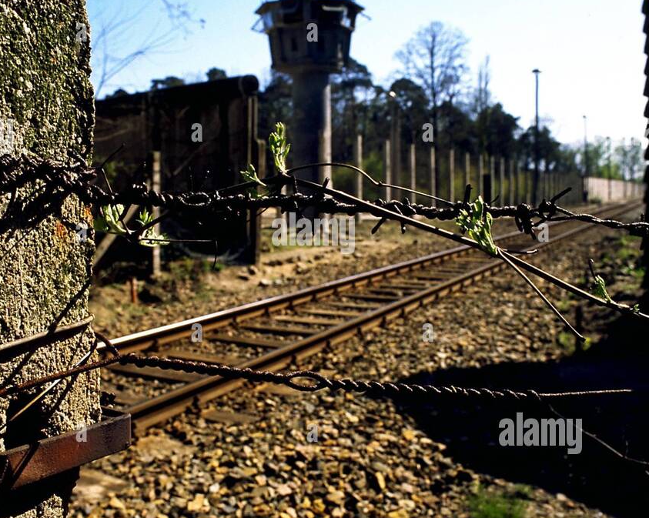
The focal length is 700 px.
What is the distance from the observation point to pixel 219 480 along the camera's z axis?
448 centimetres

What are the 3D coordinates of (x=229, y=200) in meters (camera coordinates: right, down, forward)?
(-0.20, -0.12, 1.49)

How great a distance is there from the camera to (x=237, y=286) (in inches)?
496

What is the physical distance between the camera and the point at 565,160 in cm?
7294

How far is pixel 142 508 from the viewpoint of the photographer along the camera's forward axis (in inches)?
161

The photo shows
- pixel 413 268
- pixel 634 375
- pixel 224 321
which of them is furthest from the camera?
pixel 413 268

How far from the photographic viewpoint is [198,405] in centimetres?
579

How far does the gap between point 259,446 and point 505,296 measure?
7.25 m

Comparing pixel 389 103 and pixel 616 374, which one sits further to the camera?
pixel 389 103

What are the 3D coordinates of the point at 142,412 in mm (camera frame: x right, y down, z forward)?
(-1404, 1184, 5372)

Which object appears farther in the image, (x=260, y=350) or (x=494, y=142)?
(x=494, y=142)

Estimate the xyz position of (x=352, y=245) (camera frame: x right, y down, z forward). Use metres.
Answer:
(0.76, -0.38, 19.23)

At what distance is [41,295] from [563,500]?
148 inches

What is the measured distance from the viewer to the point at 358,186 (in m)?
28.2

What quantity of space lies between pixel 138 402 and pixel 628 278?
10.6 meters

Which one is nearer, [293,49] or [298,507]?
[298,507]

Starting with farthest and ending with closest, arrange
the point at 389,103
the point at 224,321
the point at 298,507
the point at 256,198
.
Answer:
1. the point at 389,103
2. the point at 224,321
3. the point at 298,507
4. the point at 256,198

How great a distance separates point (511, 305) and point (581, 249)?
9.89 m

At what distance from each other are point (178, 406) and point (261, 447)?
3.39ft

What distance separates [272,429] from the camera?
5.34m

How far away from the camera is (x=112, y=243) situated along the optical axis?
1136cm

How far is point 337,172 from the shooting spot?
33013 mm

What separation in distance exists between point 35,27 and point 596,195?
80.3 meters
